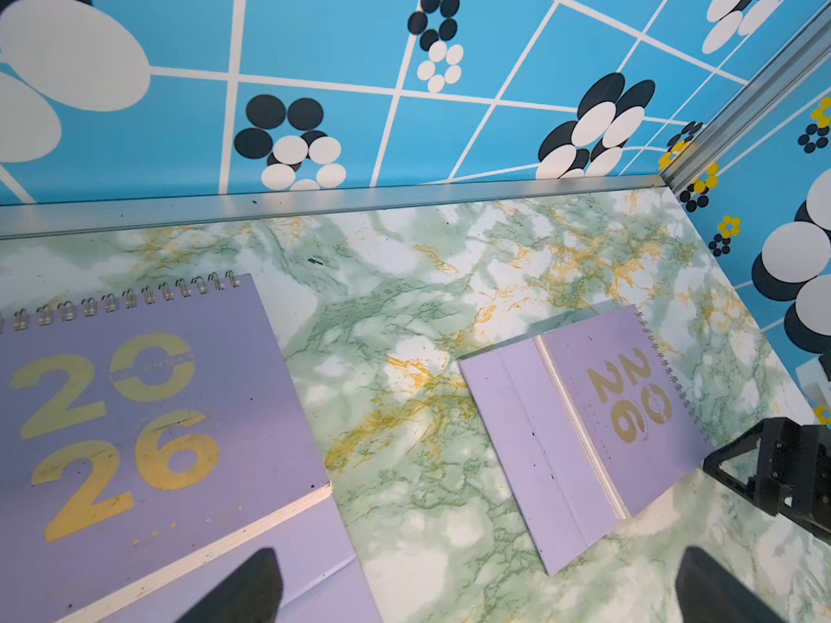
Determine the lateral and vertical displacement of the end effector required to align it with the metal rail at (312, 204) in the gripper's frame. I need it in cm.
Answer:
Left by 13 cm; up by 3 cm
Along the approach direction, how far must the gripper still advance to reach the metal rail at (312, 204) in cm?
Answer:
28 cm
